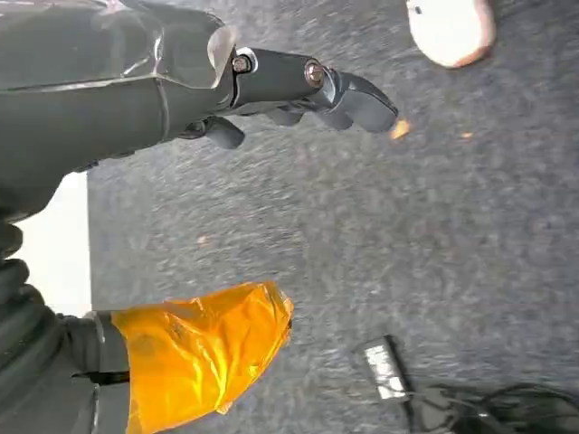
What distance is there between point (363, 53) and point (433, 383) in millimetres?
624

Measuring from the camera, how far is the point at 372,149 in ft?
2.430

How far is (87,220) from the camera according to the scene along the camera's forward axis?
51.98 inches

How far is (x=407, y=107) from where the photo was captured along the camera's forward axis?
70.5 cm

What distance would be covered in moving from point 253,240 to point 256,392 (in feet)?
1.114

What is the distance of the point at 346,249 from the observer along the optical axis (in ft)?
2.488

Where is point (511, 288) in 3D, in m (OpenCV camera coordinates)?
(0.345, 0.112, 0.594)

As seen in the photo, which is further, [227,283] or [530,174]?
[227,283]

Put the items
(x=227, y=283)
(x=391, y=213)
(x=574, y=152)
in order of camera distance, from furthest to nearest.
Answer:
1. (x=227, y=283)
2. (x=391, y=213)
3. (x=574, y=152)

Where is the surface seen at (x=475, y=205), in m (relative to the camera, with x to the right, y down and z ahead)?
(0.305, -0.019, 0.631)

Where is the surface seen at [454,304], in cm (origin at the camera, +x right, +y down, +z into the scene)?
(27.5, 14.5, 64.0)

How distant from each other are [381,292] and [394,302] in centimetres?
3.0

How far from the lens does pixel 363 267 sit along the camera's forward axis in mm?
737

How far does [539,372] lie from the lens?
0.566 meters

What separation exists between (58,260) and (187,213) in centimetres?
53.2

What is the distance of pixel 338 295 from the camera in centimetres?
76.2

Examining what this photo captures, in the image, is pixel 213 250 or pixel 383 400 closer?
pixel 383 400

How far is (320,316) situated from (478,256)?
1.056ft

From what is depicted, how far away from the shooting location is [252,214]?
90.3 centimetres

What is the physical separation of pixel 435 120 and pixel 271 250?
0.426 metres

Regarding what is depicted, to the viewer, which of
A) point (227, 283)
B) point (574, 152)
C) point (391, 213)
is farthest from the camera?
point (227, 283)

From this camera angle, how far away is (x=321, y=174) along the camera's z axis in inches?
31.59

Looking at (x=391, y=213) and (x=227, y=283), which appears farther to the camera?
(x=227, y=283)
